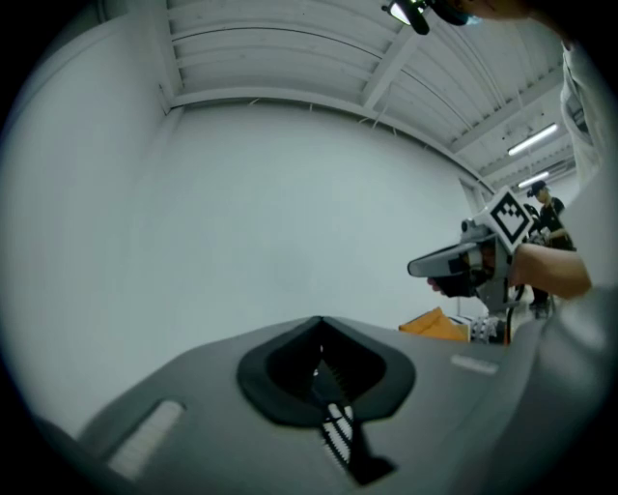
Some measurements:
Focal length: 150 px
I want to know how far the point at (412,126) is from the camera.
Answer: 1.66m.
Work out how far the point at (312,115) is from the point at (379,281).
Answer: 1.98m.
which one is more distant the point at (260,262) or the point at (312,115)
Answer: The point at (312,115).
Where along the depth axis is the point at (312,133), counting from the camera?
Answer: 1.32m.
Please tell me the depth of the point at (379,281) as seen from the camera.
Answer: 1.14m.
